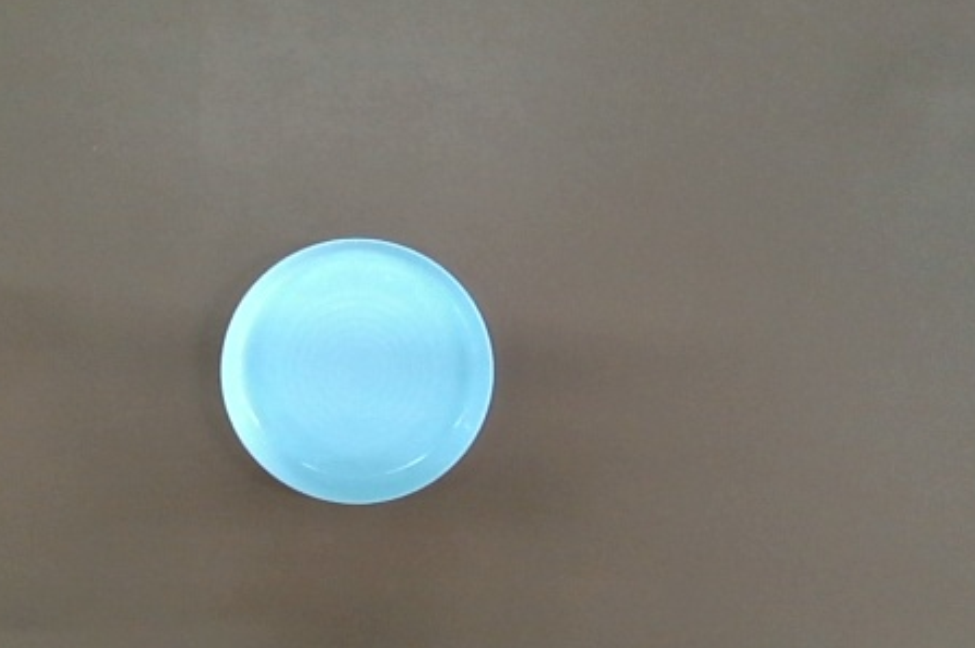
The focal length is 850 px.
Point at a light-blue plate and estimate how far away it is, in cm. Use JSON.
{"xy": [355, 349], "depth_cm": 58.4}
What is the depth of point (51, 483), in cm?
60.6
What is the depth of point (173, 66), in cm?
53.7
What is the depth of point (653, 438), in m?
0.61
